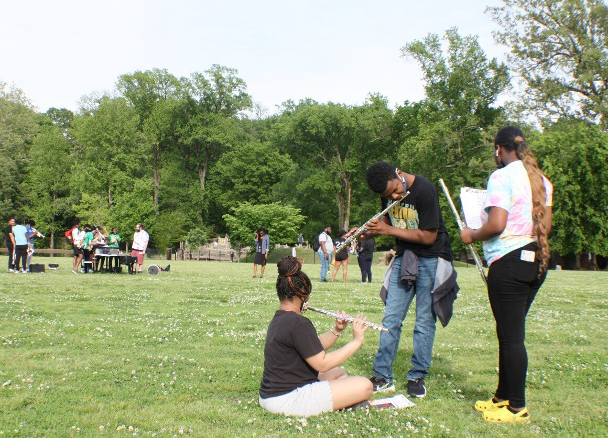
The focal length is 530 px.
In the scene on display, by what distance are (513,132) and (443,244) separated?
1288 mm

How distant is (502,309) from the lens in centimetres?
429

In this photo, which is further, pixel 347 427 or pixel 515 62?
pixel 515 62

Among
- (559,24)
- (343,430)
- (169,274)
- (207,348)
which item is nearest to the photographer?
(343,430)

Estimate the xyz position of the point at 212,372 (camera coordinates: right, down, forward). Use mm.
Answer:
(-1022, 1719, 5949)

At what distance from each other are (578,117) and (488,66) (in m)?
9.65

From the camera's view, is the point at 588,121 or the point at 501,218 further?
the point at 588,121

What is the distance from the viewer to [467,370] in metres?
6.15

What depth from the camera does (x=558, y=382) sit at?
5641 millimetres

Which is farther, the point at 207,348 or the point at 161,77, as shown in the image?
the point at 161,77

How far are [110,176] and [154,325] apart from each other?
192 ft

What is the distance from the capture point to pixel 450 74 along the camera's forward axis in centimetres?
4809

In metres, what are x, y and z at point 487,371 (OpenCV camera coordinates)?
(2.11, 1.76, 6.12)

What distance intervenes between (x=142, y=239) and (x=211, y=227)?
158 feet

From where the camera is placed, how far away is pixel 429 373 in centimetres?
584

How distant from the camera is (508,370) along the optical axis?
432 centimetres

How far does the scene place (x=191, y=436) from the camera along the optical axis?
4.08m

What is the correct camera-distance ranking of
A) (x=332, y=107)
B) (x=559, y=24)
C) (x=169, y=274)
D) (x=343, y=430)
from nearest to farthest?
(x=343, y=430)
(x=169, y=274)
(x=559, y=24)
(x=332, y=107)

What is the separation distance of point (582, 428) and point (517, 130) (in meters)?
2.48

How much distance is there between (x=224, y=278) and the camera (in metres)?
20.5

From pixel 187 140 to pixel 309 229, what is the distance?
1872cm

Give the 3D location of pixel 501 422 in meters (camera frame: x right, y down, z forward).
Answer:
(1.62, 1.67, 4.38)

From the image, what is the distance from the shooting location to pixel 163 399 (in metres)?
5.00
